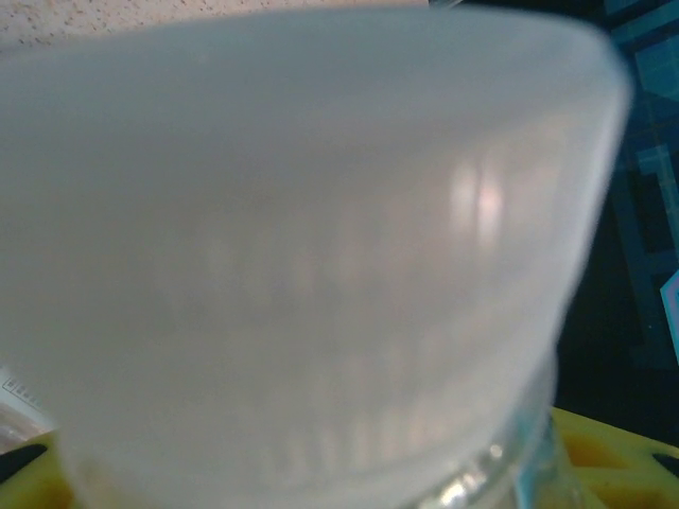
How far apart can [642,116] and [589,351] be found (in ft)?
1.14

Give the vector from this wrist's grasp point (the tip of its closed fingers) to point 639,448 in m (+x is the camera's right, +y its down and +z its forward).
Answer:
(0.045, -0.004, -0.030)

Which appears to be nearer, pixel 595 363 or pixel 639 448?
pixel 639 448

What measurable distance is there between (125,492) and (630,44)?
719 mm

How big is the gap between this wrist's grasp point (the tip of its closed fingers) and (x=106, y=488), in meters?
0.05

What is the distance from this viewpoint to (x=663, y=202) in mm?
547

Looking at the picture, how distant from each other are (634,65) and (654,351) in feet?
1.30

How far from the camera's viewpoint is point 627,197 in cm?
57.3

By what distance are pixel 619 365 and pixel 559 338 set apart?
0.279 ft

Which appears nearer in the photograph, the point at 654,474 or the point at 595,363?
the point at 654,474

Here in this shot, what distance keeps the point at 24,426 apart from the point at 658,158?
0.70 m

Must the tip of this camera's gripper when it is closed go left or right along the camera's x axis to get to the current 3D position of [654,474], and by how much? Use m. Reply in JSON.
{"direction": "right", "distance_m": 0.042}

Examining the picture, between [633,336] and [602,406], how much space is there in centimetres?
12.5

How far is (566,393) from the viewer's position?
660 mm

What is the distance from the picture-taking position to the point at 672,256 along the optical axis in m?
0.55

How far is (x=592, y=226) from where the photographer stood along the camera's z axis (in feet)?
1.99

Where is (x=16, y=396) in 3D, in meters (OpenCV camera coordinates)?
(-0.133, 0.058, 0.168)

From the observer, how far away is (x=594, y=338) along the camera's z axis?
0.62 m

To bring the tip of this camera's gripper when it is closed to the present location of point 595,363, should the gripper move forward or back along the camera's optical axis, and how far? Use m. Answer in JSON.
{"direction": "forward", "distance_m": 0.533}

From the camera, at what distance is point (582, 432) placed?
6.7 centimetres

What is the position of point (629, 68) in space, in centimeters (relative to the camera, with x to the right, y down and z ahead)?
(39.3, -25.1, 55.2)

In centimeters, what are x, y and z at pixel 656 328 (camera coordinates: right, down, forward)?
(44.3, 10.4, 57.1)

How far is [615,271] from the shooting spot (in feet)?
1.95

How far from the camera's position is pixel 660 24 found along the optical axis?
0.53 m
